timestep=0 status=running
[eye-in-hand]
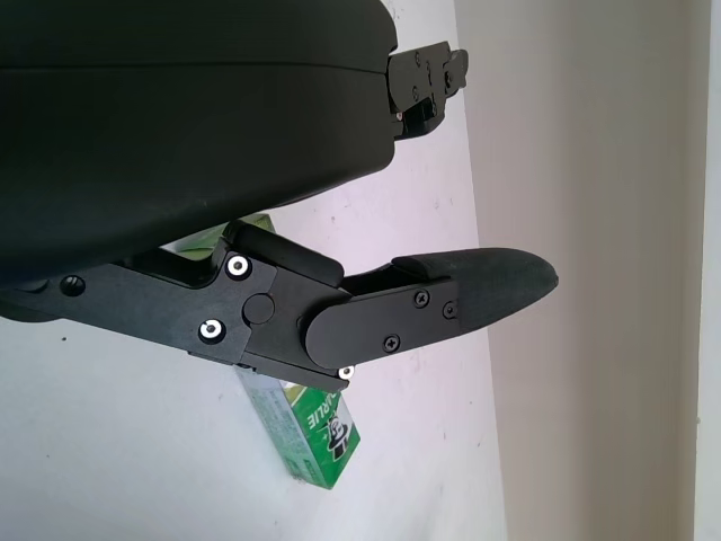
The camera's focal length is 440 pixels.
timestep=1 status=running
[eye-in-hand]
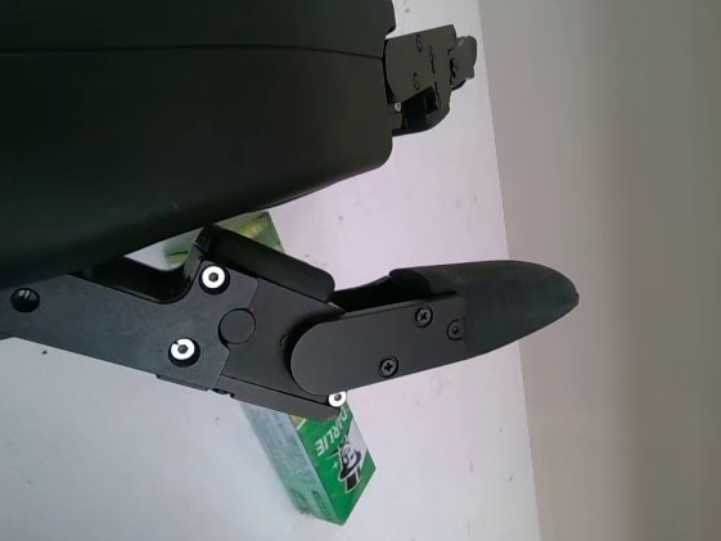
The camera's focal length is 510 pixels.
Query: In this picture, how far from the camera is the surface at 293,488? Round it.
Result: The depth is 13 centimeters.
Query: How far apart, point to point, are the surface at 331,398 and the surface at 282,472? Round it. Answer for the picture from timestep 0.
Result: 3 centimeters or so.
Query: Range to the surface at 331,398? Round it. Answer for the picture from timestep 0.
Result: 12 centimeters.
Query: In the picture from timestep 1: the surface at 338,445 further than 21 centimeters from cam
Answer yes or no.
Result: No.
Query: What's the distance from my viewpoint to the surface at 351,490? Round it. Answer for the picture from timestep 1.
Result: It's about 12 centimeters away.
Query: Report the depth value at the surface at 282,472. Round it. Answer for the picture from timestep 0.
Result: Estimated at 13 centimeters.
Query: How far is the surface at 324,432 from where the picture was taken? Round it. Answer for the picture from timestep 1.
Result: It's 12 centimeters away.
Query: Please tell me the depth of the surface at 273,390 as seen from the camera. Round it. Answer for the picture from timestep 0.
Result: That's 11 centimeters.
